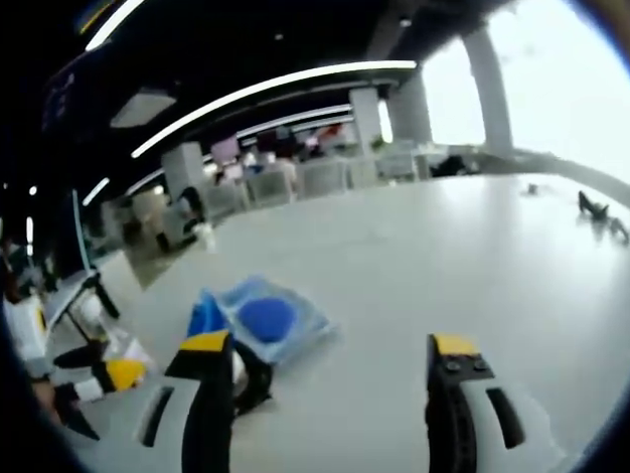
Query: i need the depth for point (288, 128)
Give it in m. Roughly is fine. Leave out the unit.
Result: 3.11
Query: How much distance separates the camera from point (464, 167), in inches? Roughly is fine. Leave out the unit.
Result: 77
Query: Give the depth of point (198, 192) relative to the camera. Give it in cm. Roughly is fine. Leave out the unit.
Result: 274
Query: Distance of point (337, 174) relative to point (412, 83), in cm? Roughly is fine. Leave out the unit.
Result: 394
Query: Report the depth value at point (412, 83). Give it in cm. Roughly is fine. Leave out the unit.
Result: 353
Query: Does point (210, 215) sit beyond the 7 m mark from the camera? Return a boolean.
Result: False
